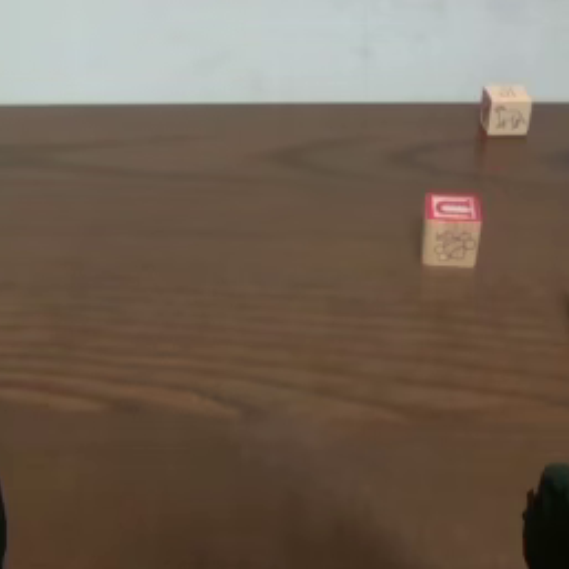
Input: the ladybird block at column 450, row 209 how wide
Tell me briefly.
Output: Looks like 0.030 metres.
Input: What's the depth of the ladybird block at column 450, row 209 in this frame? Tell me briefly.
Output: About 0.397 metres.
